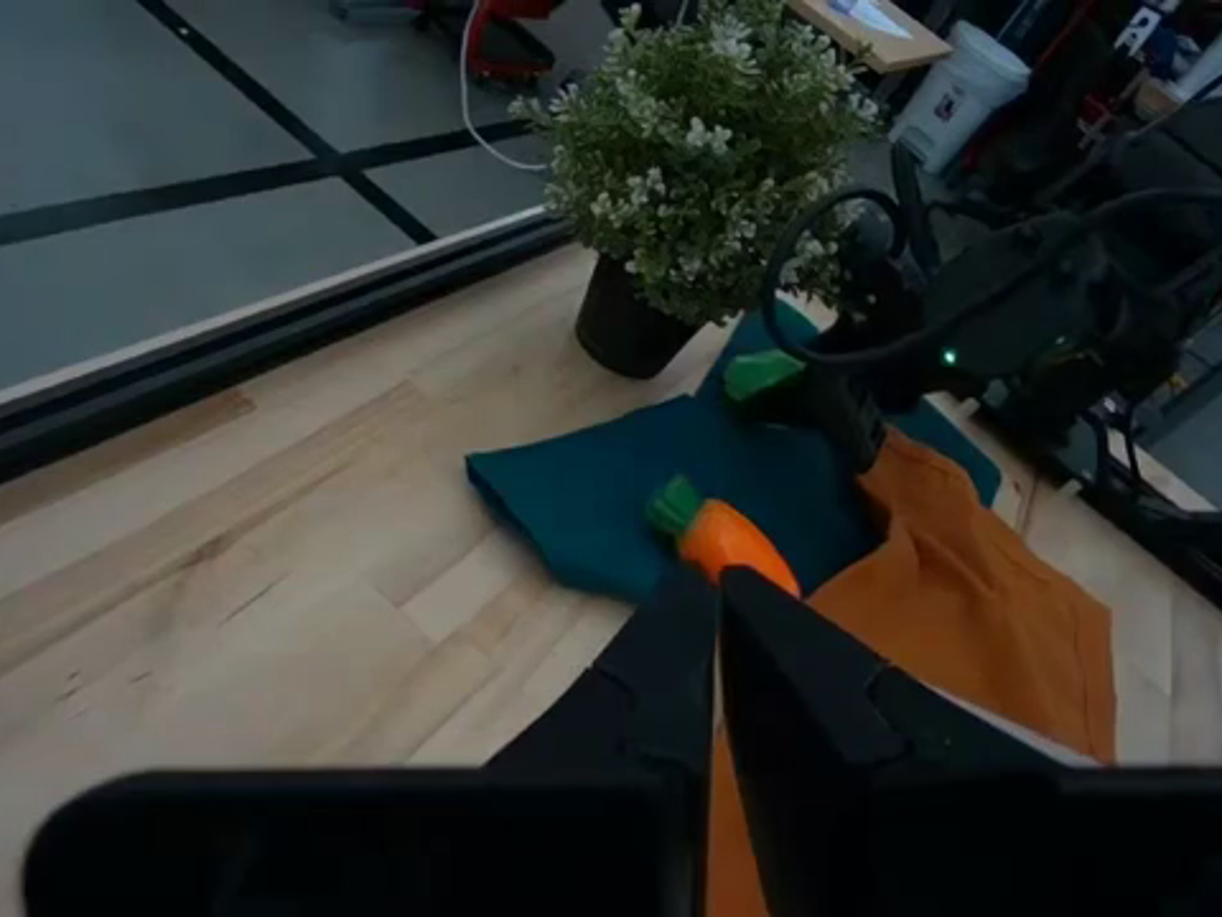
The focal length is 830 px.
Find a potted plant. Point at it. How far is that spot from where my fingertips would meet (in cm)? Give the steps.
Where the fingertips would meet: at (716, 611), depth ≈ 11.0 cm
Potted plant: at (716, 115), depth ≈ 39.9 cm
Ahead = object depth − fingertip depth = 39.9 − 11.0 = 28.9 cm
Right of the fingertips ≈ 2.7 cm
Down from the fingertips ≈ -18.9 cm
Straight-line distance = √(ahead² + right² + down²) = √(28.9² + 2.7² + (-18.9)²) = 34.6 cm
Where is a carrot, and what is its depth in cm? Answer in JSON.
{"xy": [721, 543], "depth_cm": 40.9}
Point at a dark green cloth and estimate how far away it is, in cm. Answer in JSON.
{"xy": [568, 485], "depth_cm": 42.6}
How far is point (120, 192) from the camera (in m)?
1.724
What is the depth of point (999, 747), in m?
0.062
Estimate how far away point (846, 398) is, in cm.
43.6
